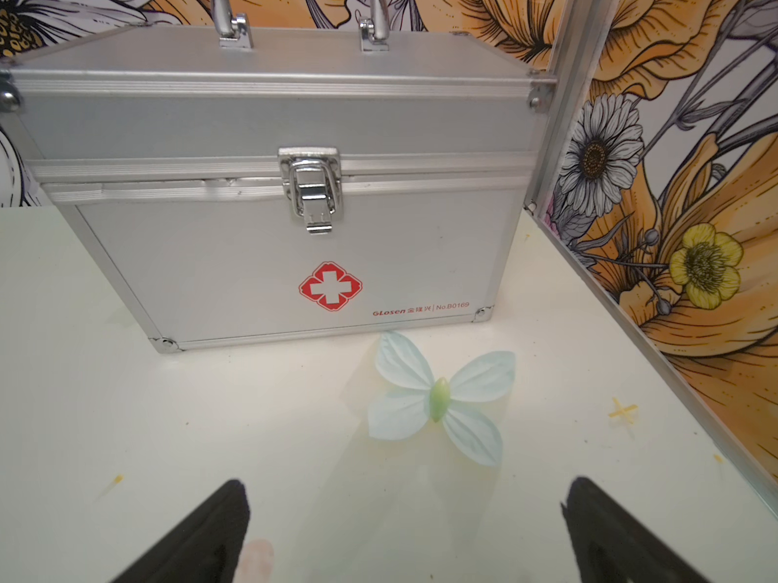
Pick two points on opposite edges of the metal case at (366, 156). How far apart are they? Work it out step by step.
Actual span ~ 25.0 cm
Opposite edges: (44, 188), (541, 139)
Span in the image = sqrt((541 - 44)**2 + (188 - 139)**2) = 499 px
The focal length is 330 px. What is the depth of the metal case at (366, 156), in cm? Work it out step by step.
Depth = focal length * actual span / span in the image = 330 * 25.0 / 499 = 16.5 cm
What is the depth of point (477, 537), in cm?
17.0
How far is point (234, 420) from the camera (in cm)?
20.7
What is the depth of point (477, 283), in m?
0.24
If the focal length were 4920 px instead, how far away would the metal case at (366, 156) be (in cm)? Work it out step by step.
Depth = focal length * actual span / span in the image = 4920 * 25.0 / 499 = 246.5 cm
